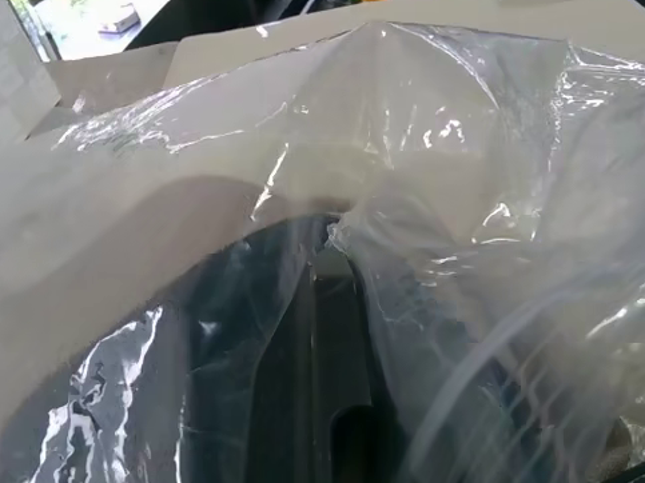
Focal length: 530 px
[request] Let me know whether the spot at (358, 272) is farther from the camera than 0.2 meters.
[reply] No
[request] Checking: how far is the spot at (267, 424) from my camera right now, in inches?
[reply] 2.4 inches
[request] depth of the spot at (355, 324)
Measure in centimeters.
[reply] 7.2 centimeters
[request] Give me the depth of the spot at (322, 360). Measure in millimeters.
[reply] 67 millimeters
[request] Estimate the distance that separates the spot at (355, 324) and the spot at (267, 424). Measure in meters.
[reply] 0.019 meters
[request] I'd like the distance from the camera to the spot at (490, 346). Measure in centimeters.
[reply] 10.2 centimeters
